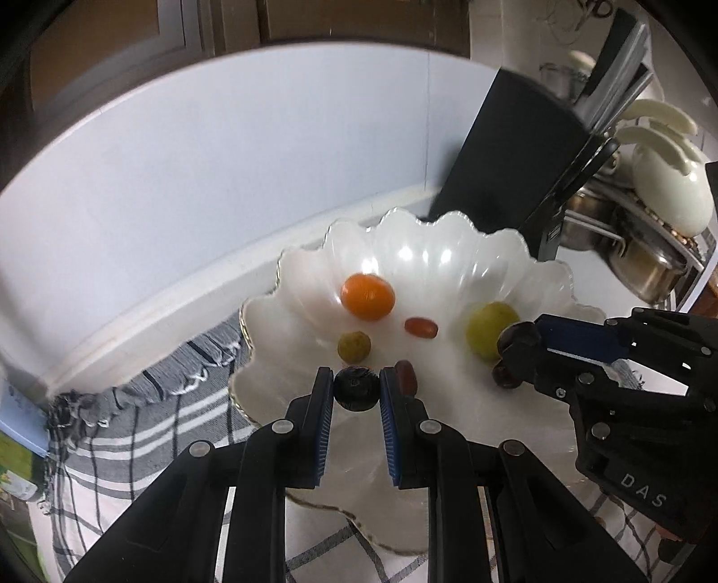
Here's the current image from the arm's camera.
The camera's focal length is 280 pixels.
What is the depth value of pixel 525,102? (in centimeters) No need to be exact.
~16 cm

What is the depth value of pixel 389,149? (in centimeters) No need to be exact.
~29 cm

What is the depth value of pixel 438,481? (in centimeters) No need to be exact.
~6 cm

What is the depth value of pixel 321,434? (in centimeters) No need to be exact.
~8 cm

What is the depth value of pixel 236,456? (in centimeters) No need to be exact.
~7 cm

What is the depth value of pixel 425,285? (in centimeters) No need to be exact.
~27 cm

